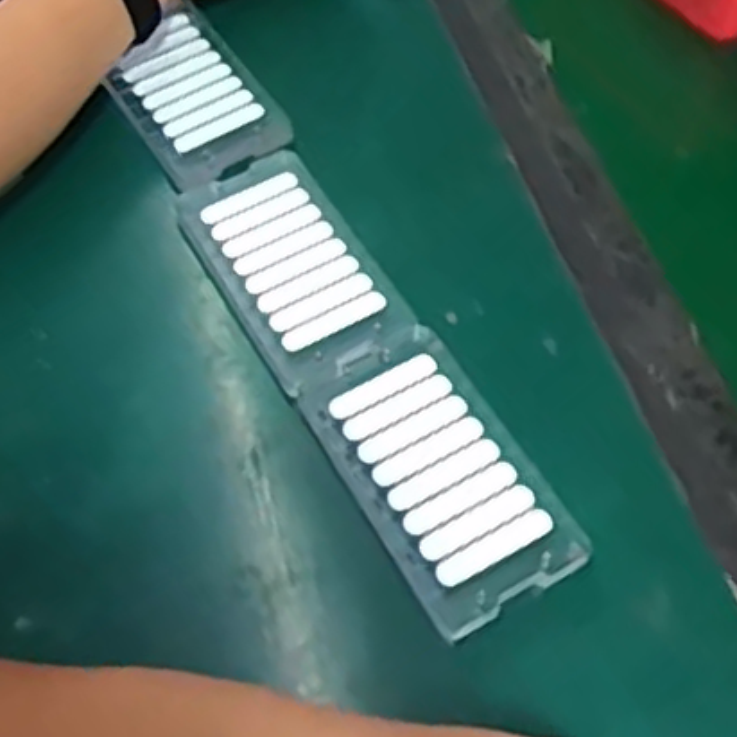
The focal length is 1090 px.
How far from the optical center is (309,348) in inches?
19.32

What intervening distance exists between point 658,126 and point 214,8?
0.935 feet

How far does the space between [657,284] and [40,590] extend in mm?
309

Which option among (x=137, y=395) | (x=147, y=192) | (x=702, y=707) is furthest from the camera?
(x=147, y=192)

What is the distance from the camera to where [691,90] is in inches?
26.36

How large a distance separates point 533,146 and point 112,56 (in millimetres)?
220

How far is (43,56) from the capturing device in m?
0.478

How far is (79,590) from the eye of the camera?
17.51 inches

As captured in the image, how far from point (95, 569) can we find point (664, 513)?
233 mm

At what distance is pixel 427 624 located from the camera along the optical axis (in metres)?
0.437

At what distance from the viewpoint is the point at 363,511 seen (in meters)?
0.455

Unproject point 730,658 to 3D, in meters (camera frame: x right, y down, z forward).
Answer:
(0.135, 0.108, 0.434)

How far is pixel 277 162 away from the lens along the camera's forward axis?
543 mm

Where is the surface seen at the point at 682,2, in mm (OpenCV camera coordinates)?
(174, -204, 607)

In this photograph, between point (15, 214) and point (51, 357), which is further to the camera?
point (15, 214)

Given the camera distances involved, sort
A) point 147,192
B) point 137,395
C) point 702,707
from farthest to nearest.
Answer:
point 147,192 > point 137,395 > point 702,707

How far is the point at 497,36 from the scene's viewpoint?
0.601 m

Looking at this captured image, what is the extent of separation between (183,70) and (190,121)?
35 millimetres

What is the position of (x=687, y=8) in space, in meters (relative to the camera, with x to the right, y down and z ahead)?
(0.177, -0.200, 0.606)

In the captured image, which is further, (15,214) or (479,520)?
(15,214)

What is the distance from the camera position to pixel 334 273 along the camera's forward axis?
0.508 m

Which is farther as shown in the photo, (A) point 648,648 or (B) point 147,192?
(B) point 147,192

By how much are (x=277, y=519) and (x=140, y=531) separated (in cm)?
5.7
